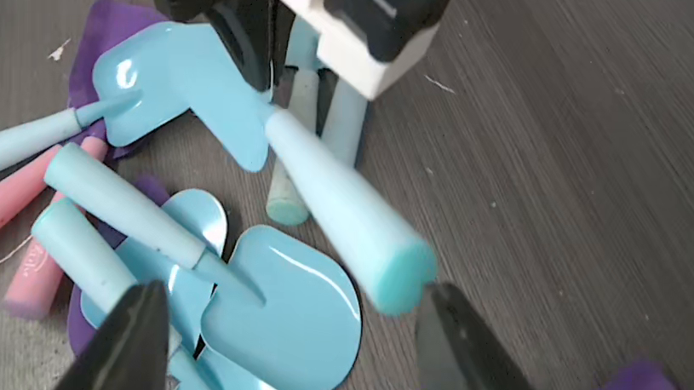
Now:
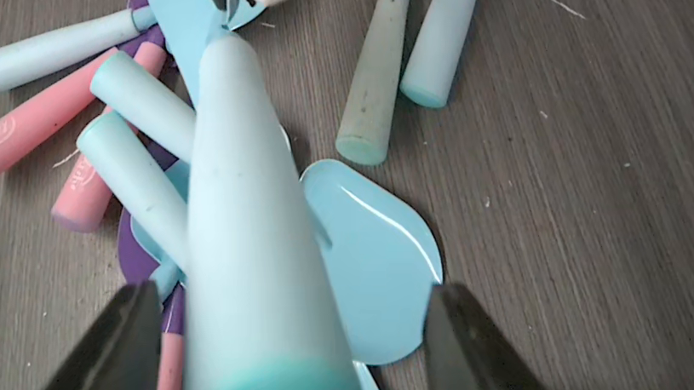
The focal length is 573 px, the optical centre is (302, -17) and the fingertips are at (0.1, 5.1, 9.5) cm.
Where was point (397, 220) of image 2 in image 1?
[318, 269]
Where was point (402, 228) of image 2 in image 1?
[323, 276]
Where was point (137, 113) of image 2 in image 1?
[88, 197]
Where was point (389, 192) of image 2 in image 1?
[311, 247]
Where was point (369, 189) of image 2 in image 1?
[295, 246]
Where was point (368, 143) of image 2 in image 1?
[294, 204]
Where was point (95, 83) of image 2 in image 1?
[49, 173]
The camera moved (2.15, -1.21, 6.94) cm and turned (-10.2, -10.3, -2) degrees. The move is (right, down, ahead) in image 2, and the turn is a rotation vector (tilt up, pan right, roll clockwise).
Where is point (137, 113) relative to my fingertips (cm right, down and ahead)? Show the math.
Same point in image 1: (88, 197)
Lens distortion: small
Without the rotation = (88, 197) rotated by (10.2, 10.3, 2) degrees = (201, 74)
Shift in x = 201 - 137 = 64 px
Pixels from centre = 201 - 302 = -101 px
Depth = (focal length × move right - pixels from centre × move ahead) / shift = (573 × 2.15 - (-101) × 6.94) / 64 = (1231.95 - (-700.94)) / 64 = 1932.89 / 64 = 30.2 cm
Right of the camera ≈ -8.6 cm
Down from the camera ≈ 6.4 cm
Offset = (right, down, depth) - fingertips = (-8.6, 6.4, 30.2) - (0.1, 5.1, 9.5) = (-8.7, 1.3, 20.7) cm
Between the fingers? no
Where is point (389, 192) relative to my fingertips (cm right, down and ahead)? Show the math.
Same point in image 1: (311, 247)
Lens distortion: small, but non-square pixels can throw off triangulation
Depth by eye ≈ 28.9 cm
Right of the camera ≈ 4.4 cm
Down from the camera ≈ 9.8 cm
Offset = (right, down, depth) - fingertips = (4.4, 9.8, 28.9) - (0.1, 5.1, 9.5) = (4.3, 4.7, 19.4) cm
Between the fingers? no
